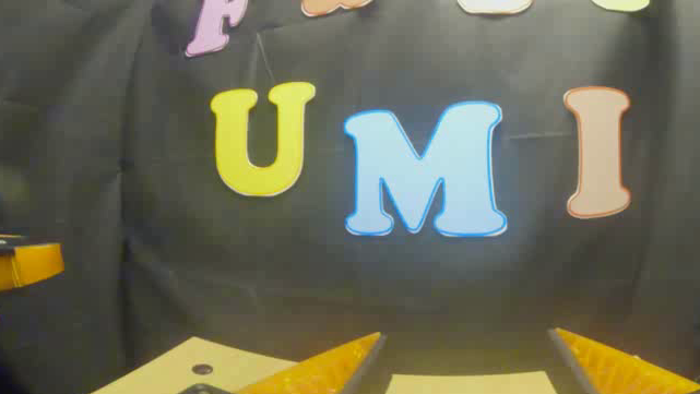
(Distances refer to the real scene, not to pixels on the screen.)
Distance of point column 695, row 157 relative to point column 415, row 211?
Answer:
~22.3 in
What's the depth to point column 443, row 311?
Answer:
I'd say 25.3 in.
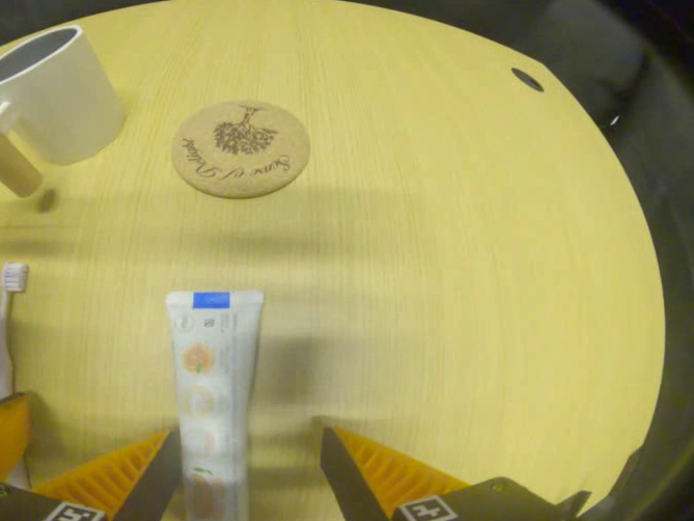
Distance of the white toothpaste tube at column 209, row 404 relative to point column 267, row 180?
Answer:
~5.6 in
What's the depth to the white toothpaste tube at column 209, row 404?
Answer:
I'd say 4.7 in.
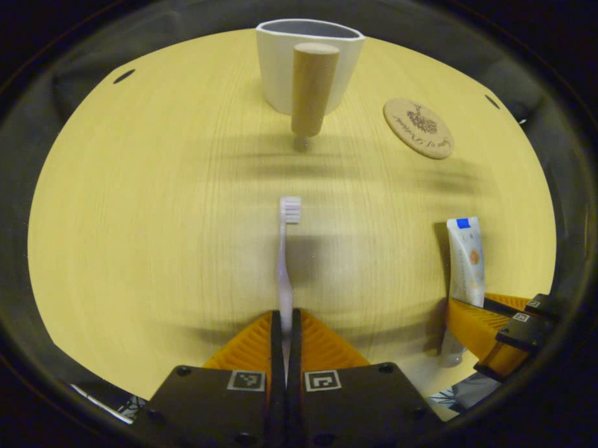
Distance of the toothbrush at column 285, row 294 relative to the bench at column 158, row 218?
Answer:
~5.0 in
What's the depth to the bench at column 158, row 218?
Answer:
I'd say 5.7 in.
